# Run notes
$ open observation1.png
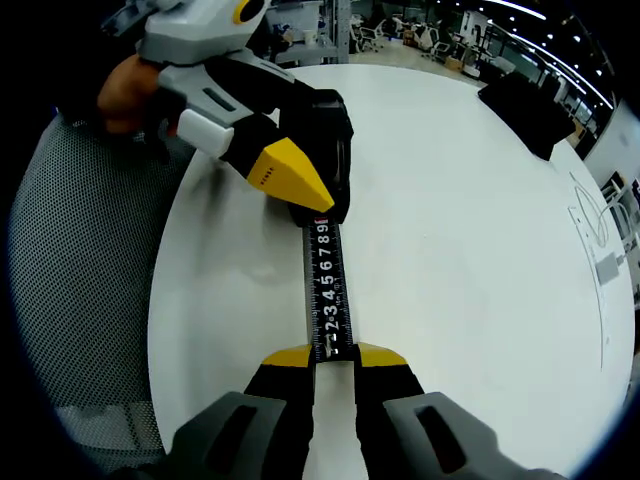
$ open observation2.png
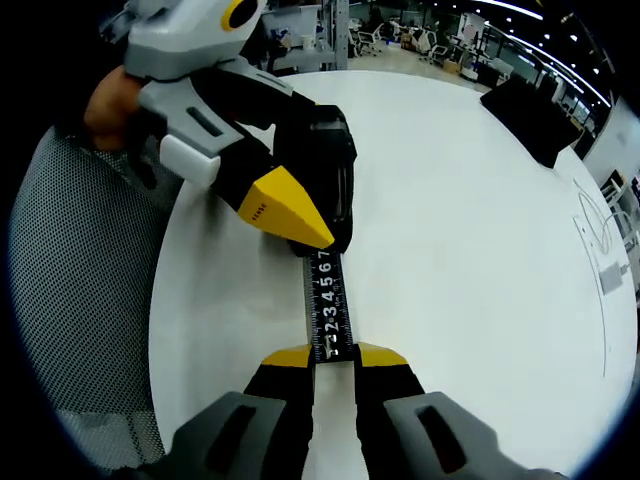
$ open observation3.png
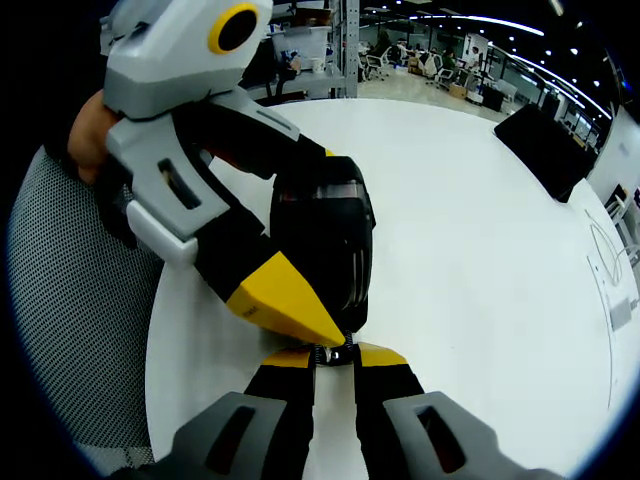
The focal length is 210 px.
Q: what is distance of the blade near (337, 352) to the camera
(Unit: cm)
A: 11.3
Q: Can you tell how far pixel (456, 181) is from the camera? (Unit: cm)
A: 21.0
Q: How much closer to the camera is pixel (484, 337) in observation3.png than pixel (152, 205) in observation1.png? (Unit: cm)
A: 6.0
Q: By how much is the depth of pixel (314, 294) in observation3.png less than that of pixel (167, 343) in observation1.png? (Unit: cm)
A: 4.5
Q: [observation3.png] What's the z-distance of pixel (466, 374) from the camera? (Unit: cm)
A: 10.2
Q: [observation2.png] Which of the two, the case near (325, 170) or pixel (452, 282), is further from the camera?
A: pixel (452, 282)
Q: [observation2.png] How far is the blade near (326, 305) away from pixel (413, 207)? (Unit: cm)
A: 11.2
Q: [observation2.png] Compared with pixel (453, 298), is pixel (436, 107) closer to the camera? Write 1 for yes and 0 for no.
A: 0
